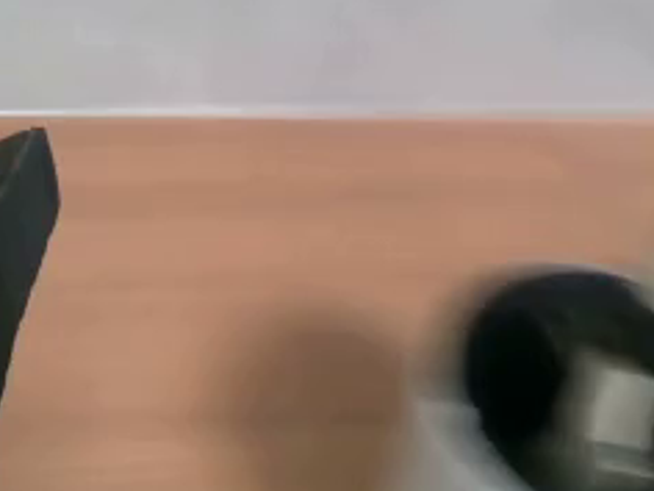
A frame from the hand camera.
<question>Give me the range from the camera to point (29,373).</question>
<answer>59.2 centimetres</answer>
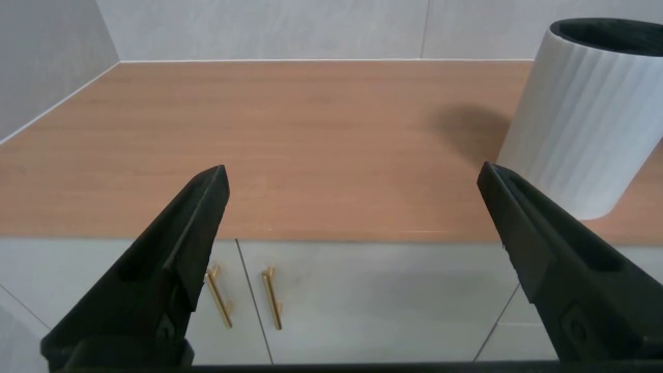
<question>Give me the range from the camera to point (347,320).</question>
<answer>60.3 centimetres</answer>
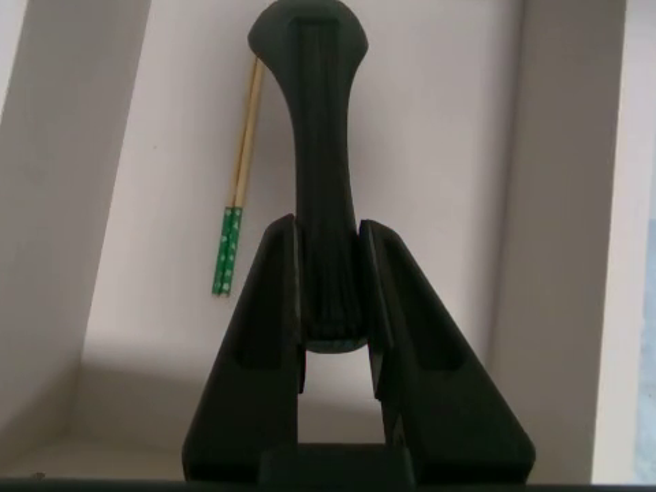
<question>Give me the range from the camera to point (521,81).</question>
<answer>38.8 centimetres</answer>
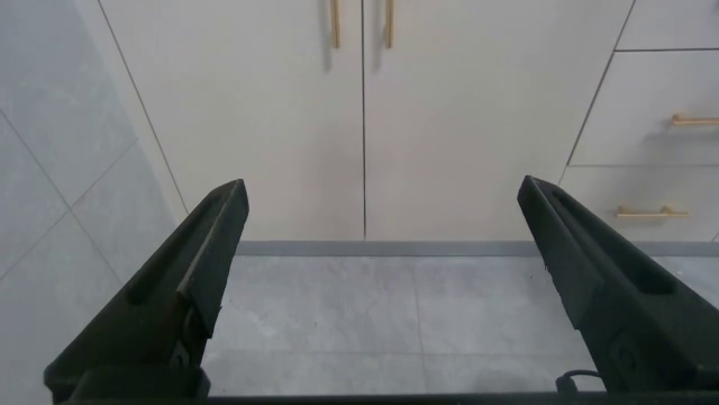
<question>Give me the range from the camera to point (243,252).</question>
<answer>102.3 centimetres</answer>
